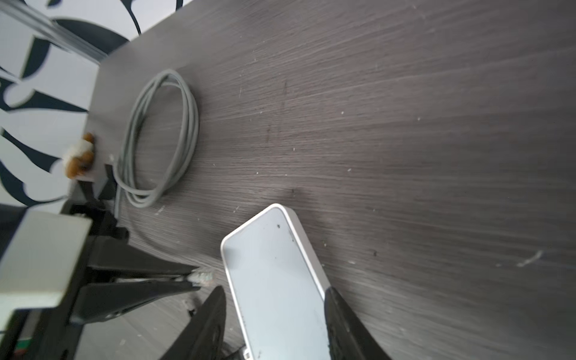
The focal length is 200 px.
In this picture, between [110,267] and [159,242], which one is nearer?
[110,267]

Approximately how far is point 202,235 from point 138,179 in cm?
18.2

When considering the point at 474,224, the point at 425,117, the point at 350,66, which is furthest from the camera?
the point at 350,66

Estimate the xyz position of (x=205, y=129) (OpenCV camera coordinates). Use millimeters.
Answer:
(-90, -64, 261)

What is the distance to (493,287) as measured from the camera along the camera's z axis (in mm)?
108

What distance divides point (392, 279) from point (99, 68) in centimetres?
79.2

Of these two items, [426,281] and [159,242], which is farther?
[159,242]

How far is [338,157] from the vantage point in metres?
0.164

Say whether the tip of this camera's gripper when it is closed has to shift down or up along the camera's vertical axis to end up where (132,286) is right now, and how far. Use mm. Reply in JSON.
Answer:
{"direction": "down", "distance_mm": 19}

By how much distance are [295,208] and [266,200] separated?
3.1 centimetres

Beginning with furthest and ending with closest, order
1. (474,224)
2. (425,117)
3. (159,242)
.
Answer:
(159,242) > (425,117) > (474,224)

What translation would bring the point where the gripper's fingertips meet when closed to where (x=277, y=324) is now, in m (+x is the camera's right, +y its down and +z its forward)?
(0.002, 0.042, 0.046)

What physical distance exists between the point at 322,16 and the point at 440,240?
0.680ft

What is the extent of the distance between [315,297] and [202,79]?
289 mm

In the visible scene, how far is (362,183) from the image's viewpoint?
0.496ft

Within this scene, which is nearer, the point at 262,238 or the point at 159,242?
the point at 262,238

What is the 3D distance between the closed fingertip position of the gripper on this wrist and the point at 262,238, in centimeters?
6.7

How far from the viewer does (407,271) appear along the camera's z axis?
0.128 metres

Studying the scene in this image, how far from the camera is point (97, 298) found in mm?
130

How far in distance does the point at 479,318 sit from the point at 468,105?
116mm

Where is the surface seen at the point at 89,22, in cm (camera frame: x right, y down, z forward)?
(-45.0, -36.3, 48.6)

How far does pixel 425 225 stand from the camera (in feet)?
0.417

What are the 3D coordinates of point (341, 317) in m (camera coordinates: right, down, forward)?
(0.023, 0.044, 0.070)

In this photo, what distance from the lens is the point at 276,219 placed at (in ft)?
0.520

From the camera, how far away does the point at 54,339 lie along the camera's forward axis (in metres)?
0.115

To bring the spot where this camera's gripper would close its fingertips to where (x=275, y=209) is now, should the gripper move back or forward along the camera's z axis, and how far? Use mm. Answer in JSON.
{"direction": "forward", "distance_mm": 66}

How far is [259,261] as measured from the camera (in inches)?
6.19
